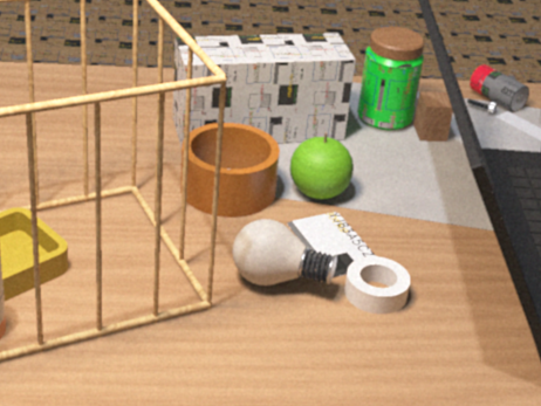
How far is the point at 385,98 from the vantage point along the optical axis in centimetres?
105.0

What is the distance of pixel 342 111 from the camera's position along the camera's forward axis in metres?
1.029

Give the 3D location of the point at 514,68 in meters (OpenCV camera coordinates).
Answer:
(0.697, -0.384, 2.837)

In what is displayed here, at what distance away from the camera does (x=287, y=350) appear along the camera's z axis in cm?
77.9

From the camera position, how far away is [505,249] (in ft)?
2.265

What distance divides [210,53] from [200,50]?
262 millimetres

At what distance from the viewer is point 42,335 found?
74.6cm

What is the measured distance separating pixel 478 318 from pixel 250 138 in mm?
281

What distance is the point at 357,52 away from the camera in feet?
9.322

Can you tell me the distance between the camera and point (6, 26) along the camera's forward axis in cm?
279.1

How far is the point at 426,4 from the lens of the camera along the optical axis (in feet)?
2.854

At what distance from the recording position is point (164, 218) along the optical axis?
2.983ft

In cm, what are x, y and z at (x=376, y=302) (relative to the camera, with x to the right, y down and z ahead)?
(8.6, 8.1, 81.7)

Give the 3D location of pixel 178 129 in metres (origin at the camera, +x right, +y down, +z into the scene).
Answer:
(-0.095, -0.076, 1.021)
